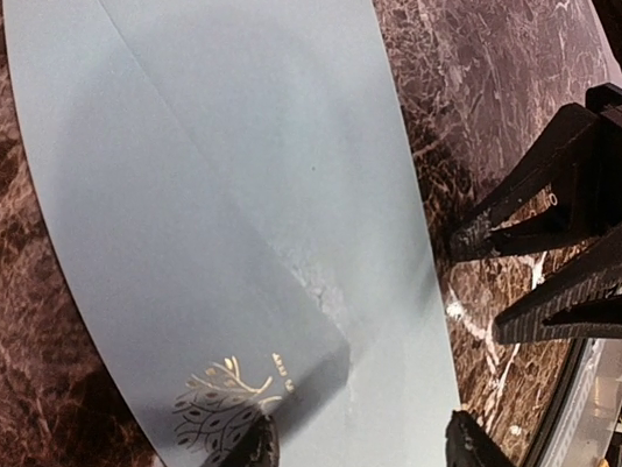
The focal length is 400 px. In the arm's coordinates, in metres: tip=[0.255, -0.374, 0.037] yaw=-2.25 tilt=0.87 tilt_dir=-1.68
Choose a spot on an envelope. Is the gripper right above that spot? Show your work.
Envelope: pixel (216, 142)
Spot straight below the gripper: (312, 407)
Error right in the picture ≈ -0.027 m
Error up in the picture ≈ 0.073 m
Picture right, in the arm's axes = (cos(yaw), sin(yaw)) = (cos(-2.25), sin(-2.25)) = (-0.628, -0.778)
Picture up, in the arm's axes = (-sin(yaw), cos(yaw)) = (0.778, -0.628)
Move = error right × picture right + error up × picture up = -0.027 × (-0.628, -0.778) + 0.073 × (0.778, -0.628) = (0.074, -0.025) m
Target = tip + move = (0.255, -0.374) + (0.074, -0.025) = (0.329, -0.399) m
Length of the move = √(0.074² + (-0.025)²) = 0.078 m
Lined up (within 0.02 m)? 0.078 ≥ 0.02, so no
